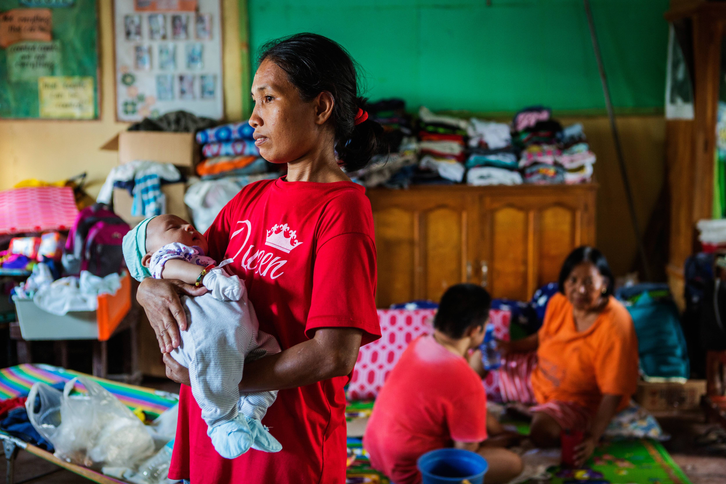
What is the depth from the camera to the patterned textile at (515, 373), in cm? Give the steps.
Edges: (521, 352), (521, 403)
Physical size across the view ≈ 28.8 cm
Size in the image = 403 − 352 = 51 px
Focal length ≈ 590 px
Depth = focal length × physical size / size in the image = 590 × 28.8 / 51 = 333.2 cm
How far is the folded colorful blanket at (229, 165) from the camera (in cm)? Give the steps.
Edges: (195, 168), (256, 158)
Physical size across the view ≈ 39.8 cm
Size in the image = √((256 − 195)² + (168 − 158)²) = 62 px
Depth = focal length × physical size / size in the image = 590 × 39.8 / 62 = 378.7 cm
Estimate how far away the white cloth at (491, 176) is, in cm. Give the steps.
Edges: (466, 176), (521, 175)
Physical size across the view ≈ 36.4 cm
Size in the image = √((521 − 466)² + (176 − 175)²) = 55 px
Depth = focal length × physical size / size in the image = 590 × 36.4 / 55 = 390.5 cm
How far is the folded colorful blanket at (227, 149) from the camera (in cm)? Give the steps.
Edges: (201, 150), (258, 148)
Physical size across the view ≈ 37.3 cm
Size in the image = √((258 − 201)² + (150 − 148)²) = 57 px
Depth = focal length × physical size / size in the image = 590 × 37.3 / 57 = 386.1 cm
